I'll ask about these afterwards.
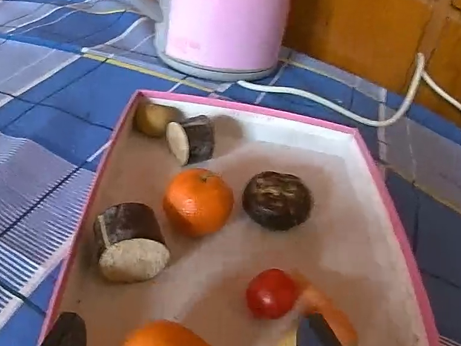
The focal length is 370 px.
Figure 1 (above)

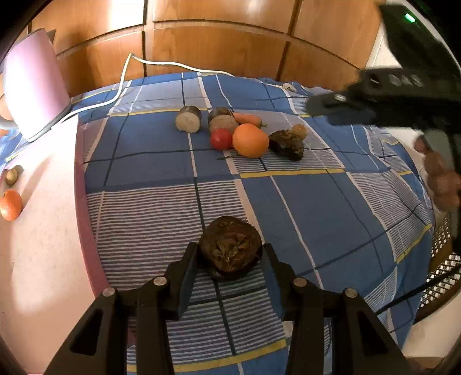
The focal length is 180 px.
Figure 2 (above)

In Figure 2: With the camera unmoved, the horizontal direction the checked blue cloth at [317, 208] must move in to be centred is left.
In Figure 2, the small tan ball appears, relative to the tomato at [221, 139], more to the right.
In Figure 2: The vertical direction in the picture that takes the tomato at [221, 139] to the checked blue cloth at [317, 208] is down.
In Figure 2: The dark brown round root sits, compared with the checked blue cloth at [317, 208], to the left in the photo.
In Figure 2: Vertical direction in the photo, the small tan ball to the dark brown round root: down.
